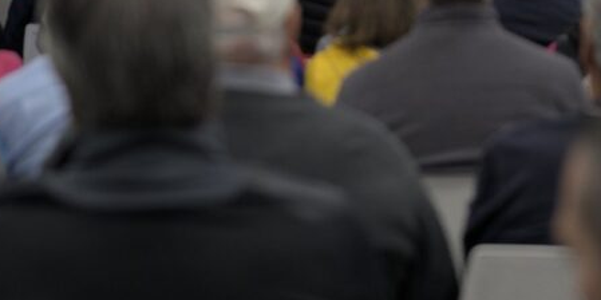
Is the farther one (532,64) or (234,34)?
(532,64)

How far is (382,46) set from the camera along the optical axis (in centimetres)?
435

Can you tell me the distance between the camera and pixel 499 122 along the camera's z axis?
3.55 m

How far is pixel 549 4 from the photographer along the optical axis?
544 cm

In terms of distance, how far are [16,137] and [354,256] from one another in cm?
138

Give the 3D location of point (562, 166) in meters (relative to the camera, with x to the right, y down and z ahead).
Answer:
(0.41, 0.03, 2.96)

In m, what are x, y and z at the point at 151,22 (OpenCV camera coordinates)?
(-0.17, -0.15, 2.14)

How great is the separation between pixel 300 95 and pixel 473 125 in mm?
853

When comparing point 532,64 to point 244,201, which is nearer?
point 244,201

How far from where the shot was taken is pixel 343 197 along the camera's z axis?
2.32m

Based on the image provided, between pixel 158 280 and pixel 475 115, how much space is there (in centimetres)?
150

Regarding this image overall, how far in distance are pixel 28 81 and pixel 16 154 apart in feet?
0.46

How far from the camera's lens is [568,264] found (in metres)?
2.74

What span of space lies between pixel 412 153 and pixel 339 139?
832 mm

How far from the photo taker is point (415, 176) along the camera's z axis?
2.82 meters

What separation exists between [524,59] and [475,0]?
0.22m

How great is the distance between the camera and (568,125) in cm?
302

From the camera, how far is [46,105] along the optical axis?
3476 mm

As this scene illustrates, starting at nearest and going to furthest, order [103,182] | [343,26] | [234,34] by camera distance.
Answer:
[103,182] < [234,34] < [343,26]

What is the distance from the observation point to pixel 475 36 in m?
3.65

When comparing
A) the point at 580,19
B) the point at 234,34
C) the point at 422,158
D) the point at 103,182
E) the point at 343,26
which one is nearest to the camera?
the point at 103,182

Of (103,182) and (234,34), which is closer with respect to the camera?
(103,182)

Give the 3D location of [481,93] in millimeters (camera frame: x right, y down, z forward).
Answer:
(344, -109, 3575)
